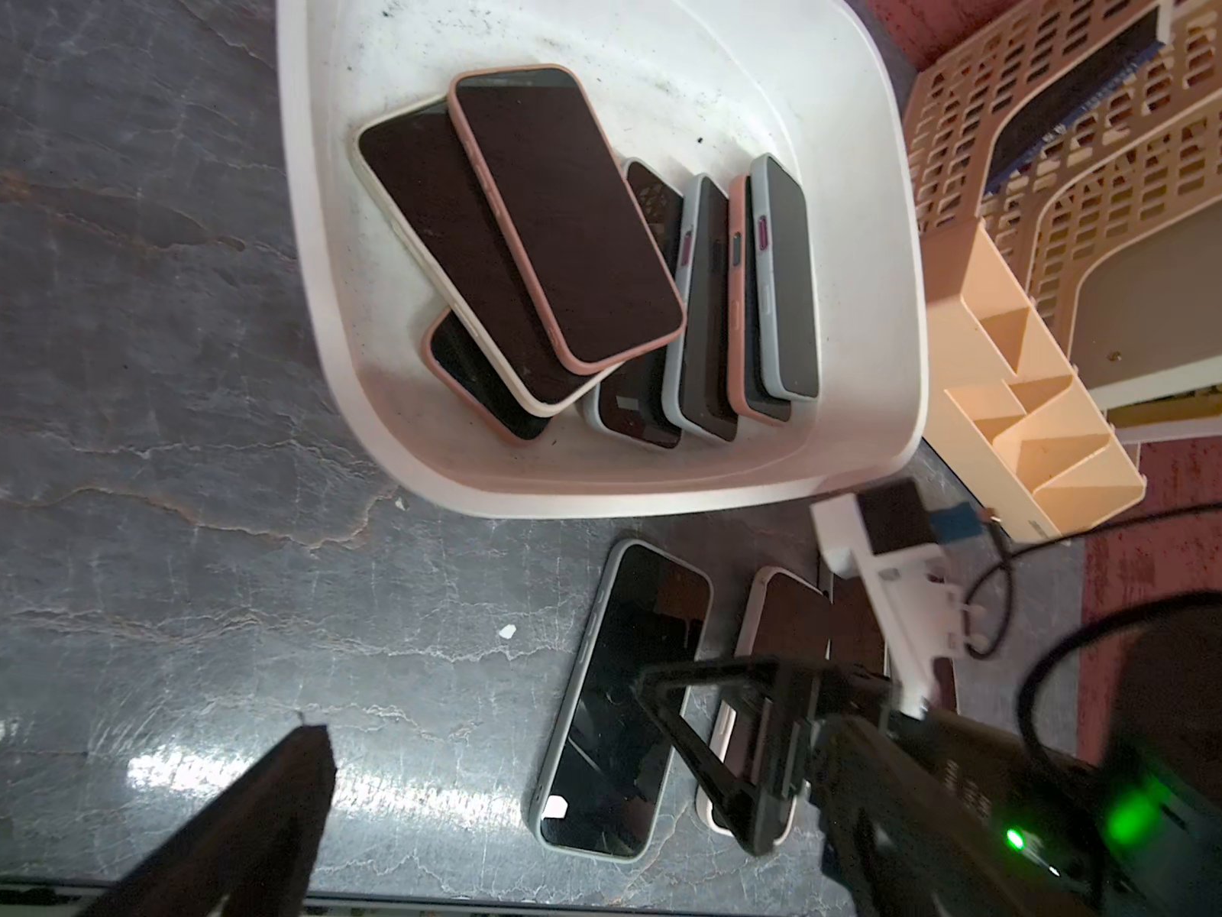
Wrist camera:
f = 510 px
the white storage box at 714,81 depth from viewpoint = 35.6 centimetres.
the pink phone at 592,265 depth from viewpoint = 25.5 centimetres.
the pink-cased phone at 586,354 depth from viewpoint = 24.3 centimetres.
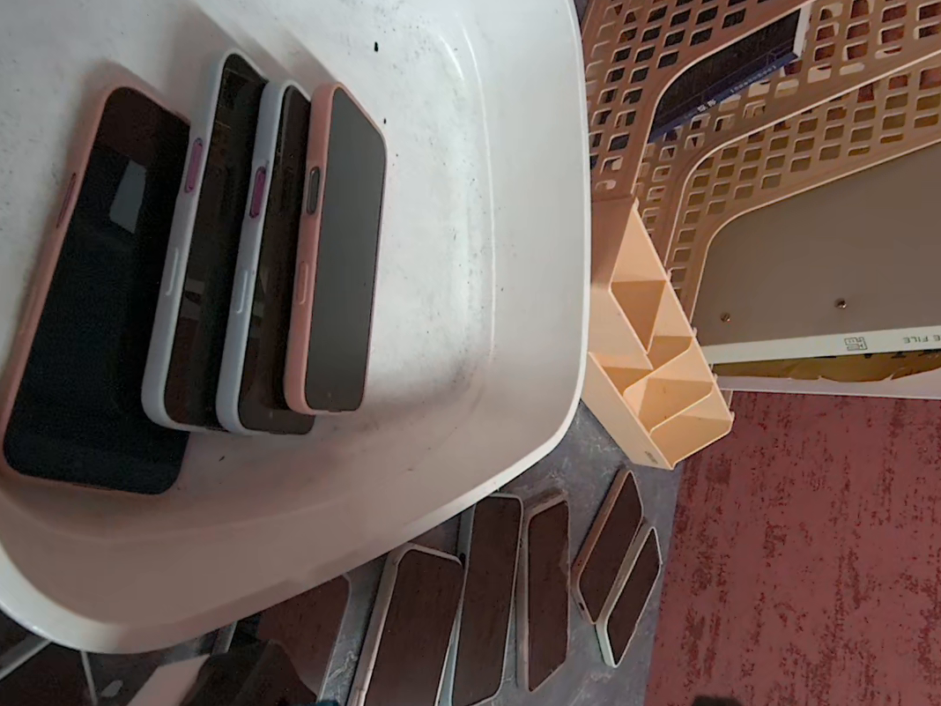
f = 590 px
the phone at 346,144 depth from viewpoint = 29.2 centimetres.
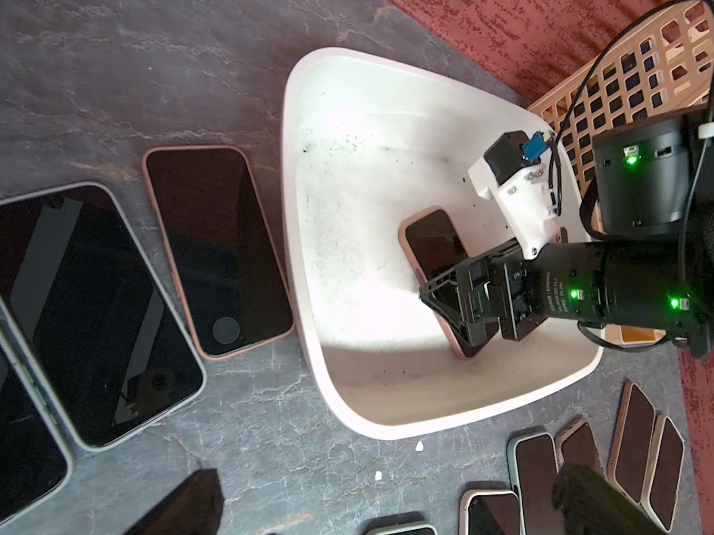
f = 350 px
the phone at 203,191 depth from viewpoint = 26.7 centimetres.
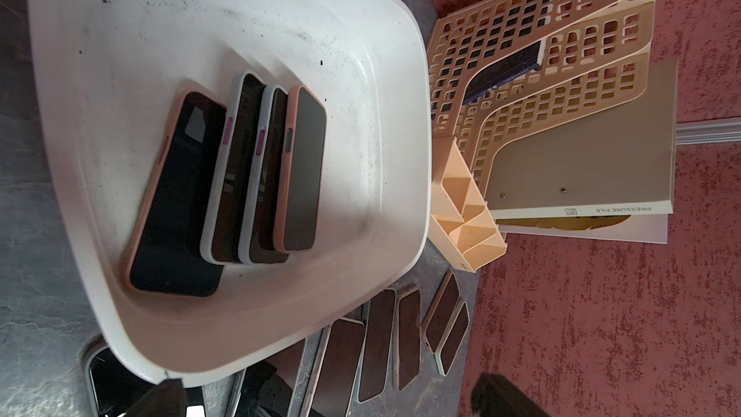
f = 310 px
the phone at 306,113 depth from viewpoint = 29.9 centimetres.
